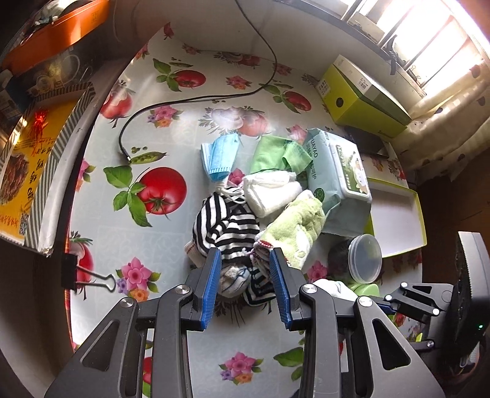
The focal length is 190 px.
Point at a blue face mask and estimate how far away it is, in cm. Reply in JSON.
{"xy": [219, 156], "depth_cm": 21.7}
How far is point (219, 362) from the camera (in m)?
0.177
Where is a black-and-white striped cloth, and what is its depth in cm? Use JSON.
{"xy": [227, 227], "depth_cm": 18.7}
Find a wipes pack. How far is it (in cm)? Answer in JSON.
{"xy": [340, 171], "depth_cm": 23.7}
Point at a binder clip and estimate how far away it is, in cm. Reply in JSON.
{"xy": [89, 277], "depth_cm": 16.7}
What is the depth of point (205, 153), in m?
0.241
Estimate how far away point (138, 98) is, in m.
0.254
